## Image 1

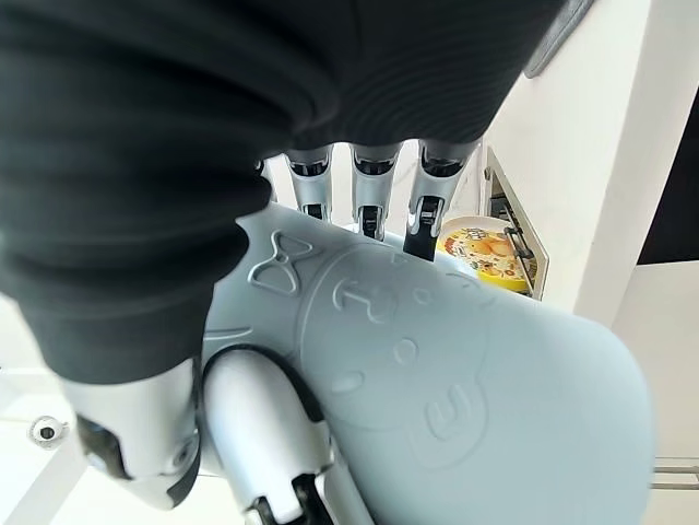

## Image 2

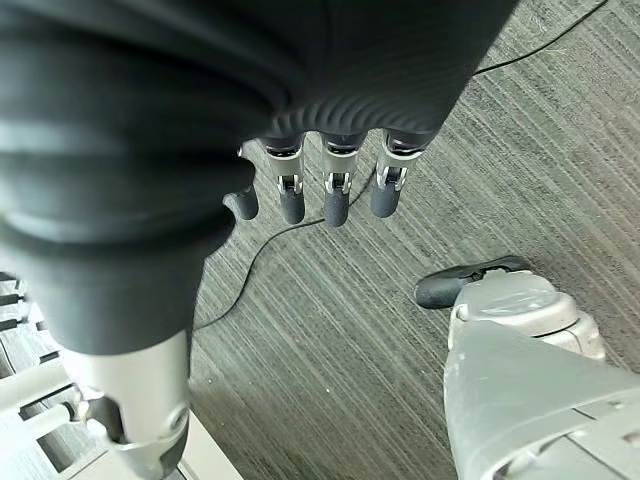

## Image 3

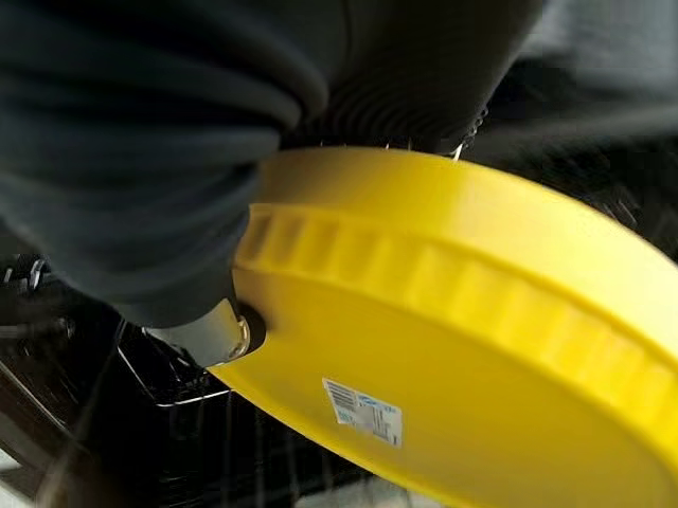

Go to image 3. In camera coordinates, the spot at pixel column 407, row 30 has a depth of 5.7 centimetres.
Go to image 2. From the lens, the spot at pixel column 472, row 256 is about 59.1 centimetres away.
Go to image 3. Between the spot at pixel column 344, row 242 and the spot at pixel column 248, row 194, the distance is 2.4 centimetres.
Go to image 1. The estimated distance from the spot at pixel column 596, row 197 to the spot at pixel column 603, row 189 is 1.2 centimetres.
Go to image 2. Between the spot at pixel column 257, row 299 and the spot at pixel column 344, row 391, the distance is 27.6 centimetres.
